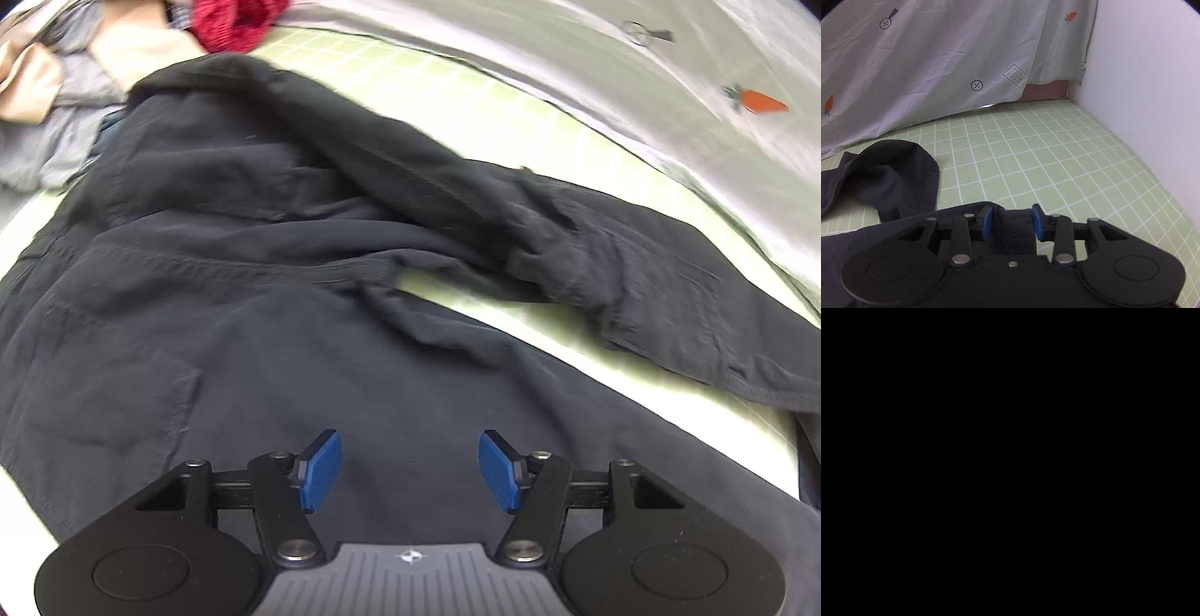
(1) Distance of the white wall located at [1147, 82] from the lens? [inches]
Solution: 10.6 in.
(2) Distance of the spot at pixel [971, 153] from the lens? [inches]
Solution: 13.1 in.
(3) Distance of the shirt located at [891, 175] from the lens? [inches]
Solution: 9.3 in.
(4) Distance of the mat located at [1034, 154] from the lens? [inches]
Solution: 13.4 in.
(5) Distance of the spot at pixel [969, 91] from the lens? [inches]
Solution: 15.4 in.
(6) Distance of the pale printed sheet located at [927, 59] from the lens? [inches]
Solution: 11.7 in.
(7) What's the camera depth reading for the spot at pixel [1094, 118]? [inches]
Solution: 18.4 in.
(8) If I'm looking through this camera, how far away is the spot at pixel [897, 94]? [inches]
Solution: 12.7 in.
